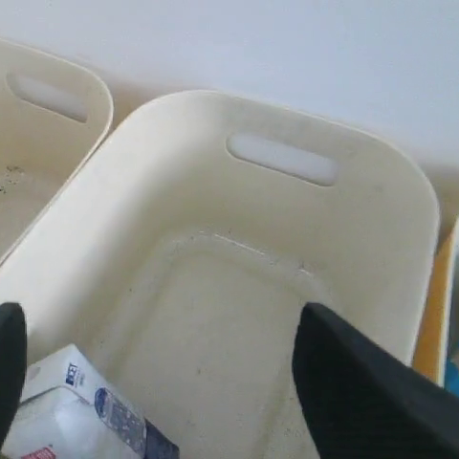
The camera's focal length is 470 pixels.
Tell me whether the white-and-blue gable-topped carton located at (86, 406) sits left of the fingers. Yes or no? yes
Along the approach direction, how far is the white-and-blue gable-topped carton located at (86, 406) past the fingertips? 8.4 cm along the approach axis.
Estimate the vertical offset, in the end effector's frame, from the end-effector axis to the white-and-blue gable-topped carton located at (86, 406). Move 10.1 cm down.
